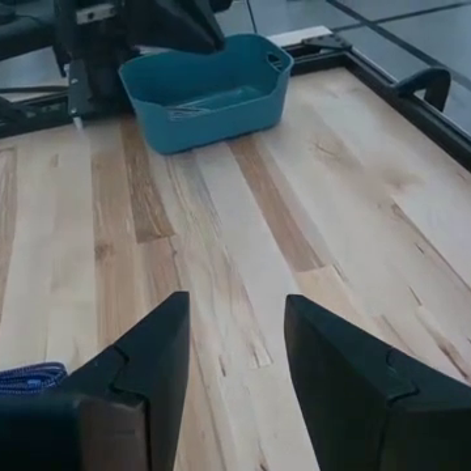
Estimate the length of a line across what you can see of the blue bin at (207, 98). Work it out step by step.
Real size ≈ 18.6 cm
Opposite edges: (135, 110), (289, 72)
Size in pixels = sqrt((289 - 135)^2 + (110 - 72)^2) = 159 px
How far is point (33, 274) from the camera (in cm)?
41.1
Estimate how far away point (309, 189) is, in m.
0.454
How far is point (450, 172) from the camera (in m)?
0.447
